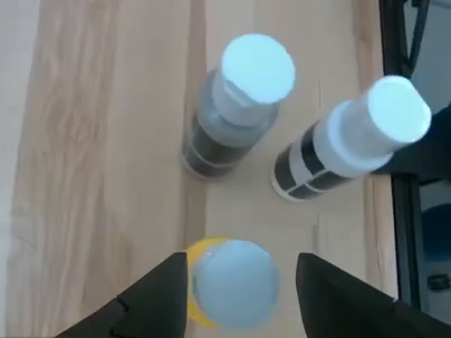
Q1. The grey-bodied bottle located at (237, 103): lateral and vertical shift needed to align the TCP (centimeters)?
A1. left 0.3 centimeters, then up 4.5 centimeters

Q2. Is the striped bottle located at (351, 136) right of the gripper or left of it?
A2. right

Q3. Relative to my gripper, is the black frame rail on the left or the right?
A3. right

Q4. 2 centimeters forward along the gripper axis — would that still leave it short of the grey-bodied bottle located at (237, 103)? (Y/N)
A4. Y

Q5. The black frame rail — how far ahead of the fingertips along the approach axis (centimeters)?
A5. 13.5 centimeters

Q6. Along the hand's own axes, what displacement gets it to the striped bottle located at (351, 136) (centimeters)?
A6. right 4.5 centimeters, then up 3.1 centimeters, then forward 5.5 centimeters

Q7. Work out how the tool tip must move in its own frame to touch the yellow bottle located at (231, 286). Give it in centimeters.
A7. left 0.6 centimeters, then down 0.3 centimeters, then back 0.5 centimeters

